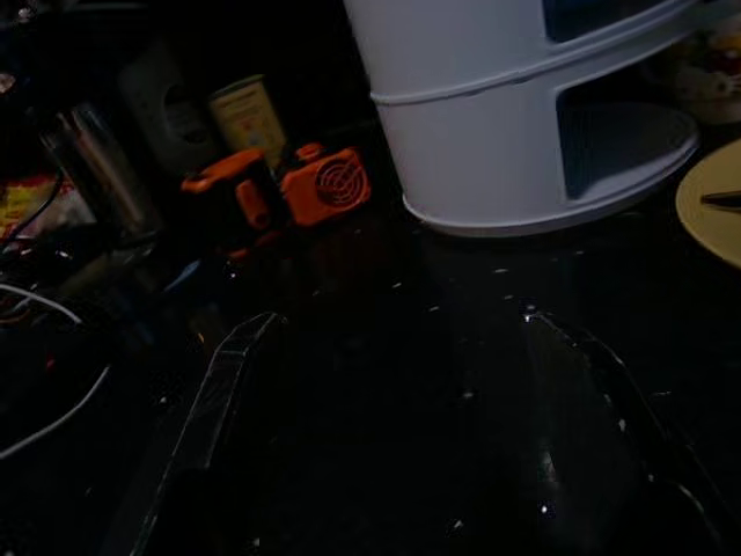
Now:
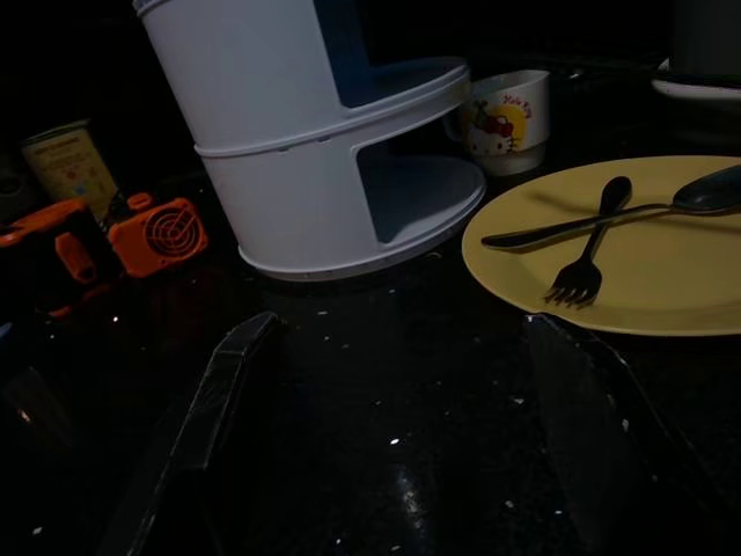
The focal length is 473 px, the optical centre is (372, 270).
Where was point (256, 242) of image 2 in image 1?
[425, 194]
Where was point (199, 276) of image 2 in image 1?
[363, 227]
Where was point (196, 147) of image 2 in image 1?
[372, 94]
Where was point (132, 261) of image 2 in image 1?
[301, 209]
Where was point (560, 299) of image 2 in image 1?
out of view
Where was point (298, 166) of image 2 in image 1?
[487, 110]
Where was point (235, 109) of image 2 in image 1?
[424, 49]
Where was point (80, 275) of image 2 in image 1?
[256, 220]
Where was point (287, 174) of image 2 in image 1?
[473, 120]
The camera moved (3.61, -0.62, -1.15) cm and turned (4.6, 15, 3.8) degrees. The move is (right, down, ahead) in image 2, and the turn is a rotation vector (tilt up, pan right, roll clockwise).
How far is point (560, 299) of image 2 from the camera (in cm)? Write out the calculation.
In image 1: out of view, so can't triangulate
Depth ≈ 26.2 cm
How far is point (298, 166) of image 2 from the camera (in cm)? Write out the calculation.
In image 1: (487, 110)
Lens distortion: small
Without the rotation = (487, 110) rotated by (-4.6, -15, -3.8) degrees = (351, 152)
Parallax in x = 351 - 298 = 53 px
Pixels from centre = 351 - 372 = -21 px
Depth = (focal length * move right - pixels from centre * move ahead) / parallax = (473 * 3.61 - (-21) * (-1.15)) / 53 = (1707.53 - 24.15) / 53 = 1683.38 / 53 = 31.8 cm
